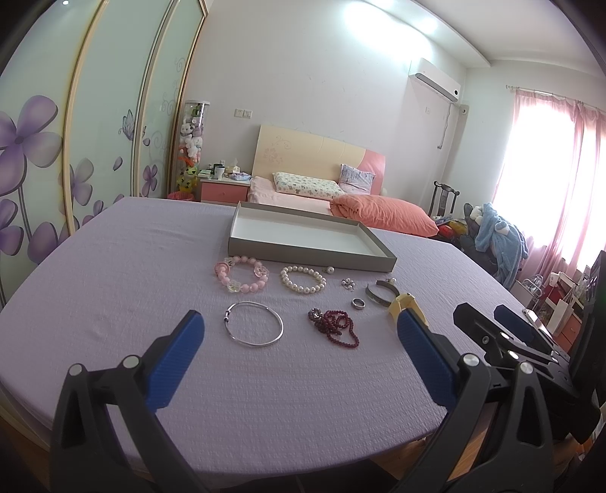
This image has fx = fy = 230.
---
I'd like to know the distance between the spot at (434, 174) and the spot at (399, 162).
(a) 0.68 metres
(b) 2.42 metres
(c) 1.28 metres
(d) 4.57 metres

(a) 0.68 metres

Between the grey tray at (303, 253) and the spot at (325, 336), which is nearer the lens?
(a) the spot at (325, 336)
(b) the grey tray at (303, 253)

(a) the spot at (325, 336)

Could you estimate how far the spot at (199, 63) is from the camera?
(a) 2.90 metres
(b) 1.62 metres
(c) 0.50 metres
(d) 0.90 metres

(b) 1.62 metres

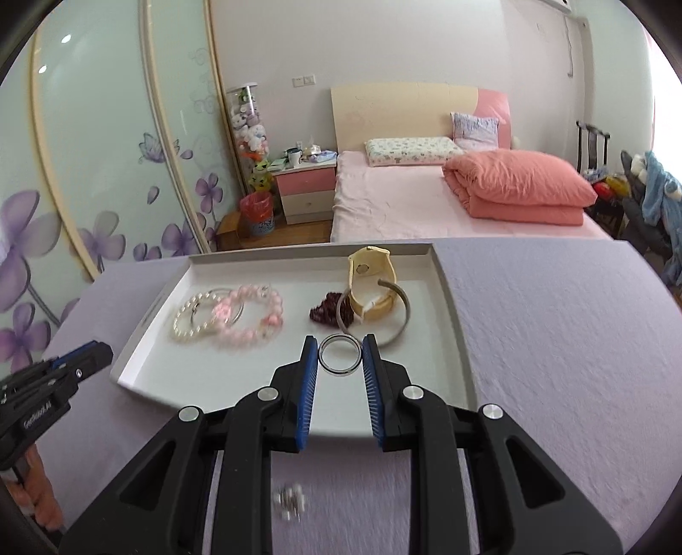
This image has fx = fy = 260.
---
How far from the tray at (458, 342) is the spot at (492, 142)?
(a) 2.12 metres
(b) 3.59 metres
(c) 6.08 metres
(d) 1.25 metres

(a) 2.12 metres

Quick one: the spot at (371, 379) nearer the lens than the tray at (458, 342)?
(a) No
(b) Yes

(b) Yes

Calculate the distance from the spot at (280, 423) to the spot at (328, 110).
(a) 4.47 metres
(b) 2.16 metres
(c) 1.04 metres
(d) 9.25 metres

(b) 2.16 metres

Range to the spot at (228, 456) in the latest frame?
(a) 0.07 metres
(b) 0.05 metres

(b) 0.05 metres

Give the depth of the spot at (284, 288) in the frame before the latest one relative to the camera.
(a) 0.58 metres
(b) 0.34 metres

(b) 0.34 metres

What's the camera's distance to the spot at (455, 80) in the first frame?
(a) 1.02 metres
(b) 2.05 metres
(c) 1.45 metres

(b) 2.05 metres

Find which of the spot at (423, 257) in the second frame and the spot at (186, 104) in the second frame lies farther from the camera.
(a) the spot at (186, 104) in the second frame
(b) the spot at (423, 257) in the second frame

(a) the spot at (186, 104) in the second frame

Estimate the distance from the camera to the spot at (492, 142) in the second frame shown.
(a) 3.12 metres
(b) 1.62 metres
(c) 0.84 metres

(b) 1.62 metres

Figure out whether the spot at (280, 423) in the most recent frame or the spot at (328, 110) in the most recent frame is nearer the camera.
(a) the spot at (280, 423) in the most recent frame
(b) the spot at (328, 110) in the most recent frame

(a) the spot at (280, 423) in the most recent frame

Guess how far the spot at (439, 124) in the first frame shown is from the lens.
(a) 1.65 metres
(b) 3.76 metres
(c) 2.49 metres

(c) 2.49 metres

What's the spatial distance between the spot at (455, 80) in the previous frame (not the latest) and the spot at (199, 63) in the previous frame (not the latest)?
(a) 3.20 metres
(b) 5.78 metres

(a) 3.20 metres

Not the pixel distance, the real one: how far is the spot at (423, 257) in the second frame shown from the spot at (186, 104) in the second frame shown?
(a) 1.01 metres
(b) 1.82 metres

(b) 1.82 metres

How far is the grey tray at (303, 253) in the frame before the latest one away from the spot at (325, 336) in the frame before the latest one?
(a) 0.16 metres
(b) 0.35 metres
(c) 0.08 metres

(a) 0.16 metres

